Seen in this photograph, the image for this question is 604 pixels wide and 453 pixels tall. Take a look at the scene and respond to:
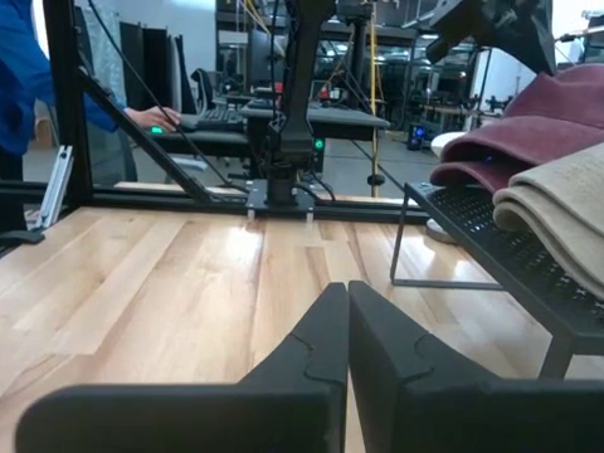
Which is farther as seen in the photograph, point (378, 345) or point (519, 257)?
point (519, 257)

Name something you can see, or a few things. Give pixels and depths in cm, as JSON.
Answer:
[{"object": "blue sleeve", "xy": [22, 53], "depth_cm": 86.5}]

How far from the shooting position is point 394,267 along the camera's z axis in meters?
0.539

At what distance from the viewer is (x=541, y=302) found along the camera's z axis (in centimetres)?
23.2

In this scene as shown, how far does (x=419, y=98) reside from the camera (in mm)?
4202

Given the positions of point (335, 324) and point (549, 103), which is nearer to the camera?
point (335, 324)

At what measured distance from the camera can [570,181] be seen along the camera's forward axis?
0.880ft

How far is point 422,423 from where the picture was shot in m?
0.057

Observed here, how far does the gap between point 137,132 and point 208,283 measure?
1.139 ft

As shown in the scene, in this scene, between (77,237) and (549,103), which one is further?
(77,237)

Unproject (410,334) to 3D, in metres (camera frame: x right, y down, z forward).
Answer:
(0.020, 0.020, 0.074)

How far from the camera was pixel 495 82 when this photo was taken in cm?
398.9

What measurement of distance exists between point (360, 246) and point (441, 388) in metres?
0.609

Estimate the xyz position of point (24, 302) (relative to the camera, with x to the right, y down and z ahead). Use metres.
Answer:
(-0.297, 0.082, 0.439)

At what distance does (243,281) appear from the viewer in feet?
1.698

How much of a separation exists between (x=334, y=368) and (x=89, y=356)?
1.227 ft

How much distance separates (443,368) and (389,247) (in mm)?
613

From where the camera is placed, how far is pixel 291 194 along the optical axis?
76.8 centimetres
